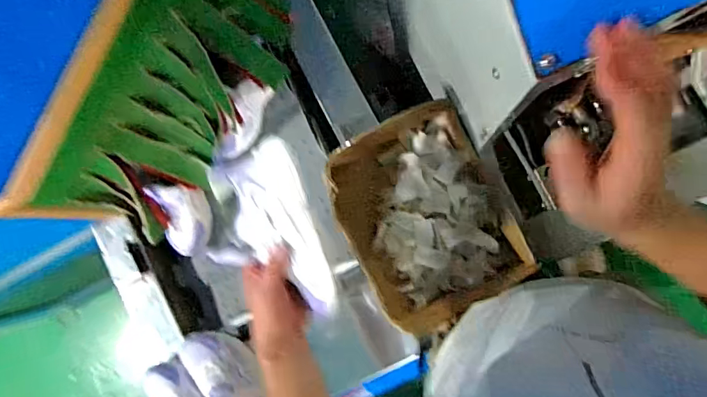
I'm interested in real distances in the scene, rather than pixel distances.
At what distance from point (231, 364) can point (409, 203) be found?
1.425ft

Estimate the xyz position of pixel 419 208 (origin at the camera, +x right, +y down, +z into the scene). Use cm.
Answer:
(11.2, 1.7, 78.7)

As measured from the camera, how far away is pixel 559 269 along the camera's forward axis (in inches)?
29.28

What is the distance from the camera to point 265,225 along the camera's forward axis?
21.51 inches

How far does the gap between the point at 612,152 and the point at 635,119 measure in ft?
0.10

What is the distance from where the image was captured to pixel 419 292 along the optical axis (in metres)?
0.78

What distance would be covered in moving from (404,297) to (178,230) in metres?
0.46

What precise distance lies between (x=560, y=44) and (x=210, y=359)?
755 mm

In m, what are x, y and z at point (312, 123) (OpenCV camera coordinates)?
(-0.077, -0.143, 0.879)

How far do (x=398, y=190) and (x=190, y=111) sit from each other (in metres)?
0.40

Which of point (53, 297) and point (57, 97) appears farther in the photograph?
point (53, 297)

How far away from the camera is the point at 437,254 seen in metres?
0.77

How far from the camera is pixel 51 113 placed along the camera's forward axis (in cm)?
63.1

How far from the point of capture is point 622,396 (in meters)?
0.33

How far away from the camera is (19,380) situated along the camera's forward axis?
5.792 ft

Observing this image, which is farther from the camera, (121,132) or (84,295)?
(84,295)

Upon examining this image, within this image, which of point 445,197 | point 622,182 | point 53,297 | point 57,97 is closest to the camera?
point 622,182

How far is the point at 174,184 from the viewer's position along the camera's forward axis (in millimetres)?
858

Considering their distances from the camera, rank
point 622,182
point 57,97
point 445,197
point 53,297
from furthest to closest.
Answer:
point 53,297, point 445,197, point 57,97, point 622,182

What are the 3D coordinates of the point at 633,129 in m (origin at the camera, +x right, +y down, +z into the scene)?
(0.193, -0.048, 0.319)

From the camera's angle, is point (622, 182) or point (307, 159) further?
point (307, 159)

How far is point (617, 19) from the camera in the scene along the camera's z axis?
32.3 centimetres

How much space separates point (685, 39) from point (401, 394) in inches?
30.40
